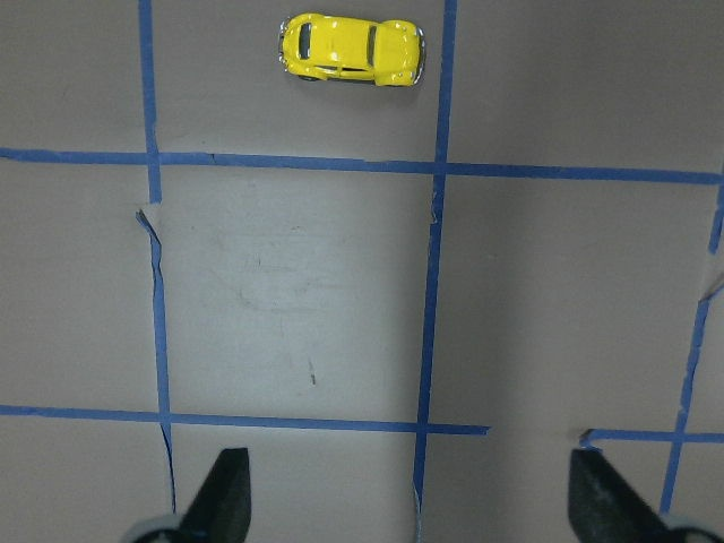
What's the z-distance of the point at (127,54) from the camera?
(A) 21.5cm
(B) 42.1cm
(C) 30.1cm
B
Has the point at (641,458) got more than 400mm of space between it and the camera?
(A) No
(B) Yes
B
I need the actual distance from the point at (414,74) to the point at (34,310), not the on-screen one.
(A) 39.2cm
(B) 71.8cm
A
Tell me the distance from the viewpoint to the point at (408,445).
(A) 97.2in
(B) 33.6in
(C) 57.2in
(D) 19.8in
D
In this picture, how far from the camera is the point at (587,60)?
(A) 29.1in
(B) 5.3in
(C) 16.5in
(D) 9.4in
C
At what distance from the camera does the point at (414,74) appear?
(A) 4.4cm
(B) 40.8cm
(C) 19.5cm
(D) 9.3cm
B
